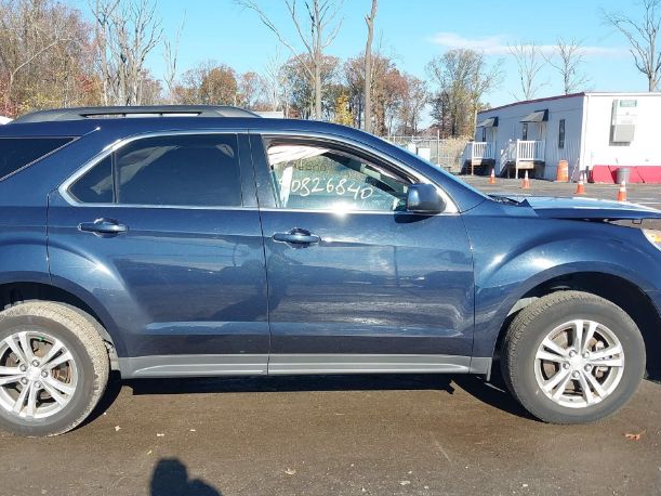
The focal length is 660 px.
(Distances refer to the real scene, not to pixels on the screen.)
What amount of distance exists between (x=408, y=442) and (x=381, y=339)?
619 millimetres

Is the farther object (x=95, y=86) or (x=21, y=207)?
(x=95, y=86)

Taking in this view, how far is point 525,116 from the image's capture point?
38441 mm

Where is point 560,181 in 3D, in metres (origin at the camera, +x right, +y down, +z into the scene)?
(11.16, -3.22, 32.99)

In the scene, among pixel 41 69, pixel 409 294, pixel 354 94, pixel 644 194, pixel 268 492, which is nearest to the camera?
pixel 268 492

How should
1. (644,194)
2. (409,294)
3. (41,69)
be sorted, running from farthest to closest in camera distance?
(41,69) > (644,194) > (409,294)

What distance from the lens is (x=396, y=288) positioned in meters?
3.87

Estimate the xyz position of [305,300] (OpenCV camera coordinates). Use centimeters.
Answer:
(-15, 31, 383)

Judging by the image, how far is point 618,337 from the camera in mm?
4043

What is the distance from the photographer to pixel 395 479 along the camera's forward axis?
3.43 meters

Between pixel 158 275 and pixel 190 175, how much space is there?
65cm

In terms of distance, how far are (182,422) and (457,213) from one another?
7.04ft

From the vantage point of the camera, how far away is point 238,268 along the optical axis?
3766mm

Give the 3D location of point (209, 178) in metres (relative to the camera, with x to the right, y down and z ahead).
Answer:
(-0.73, -0.42, 3.93)

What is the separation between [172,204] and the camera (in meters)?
3.85

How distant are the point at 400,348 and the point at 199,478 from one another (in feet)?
4.55

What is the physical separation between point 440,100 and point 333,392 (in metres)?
70.5

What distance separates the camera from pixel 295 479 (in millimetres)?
3404

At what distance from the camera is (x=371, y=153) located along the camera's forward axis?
406cm

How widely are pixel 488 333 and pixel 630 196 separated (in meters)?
20.4

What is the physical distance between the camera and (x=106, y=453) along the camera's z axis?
12.0ft

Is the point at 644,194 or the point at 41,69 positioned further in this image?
the point at 41,69

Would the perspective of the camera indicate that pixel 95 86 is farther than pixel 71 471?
Yes
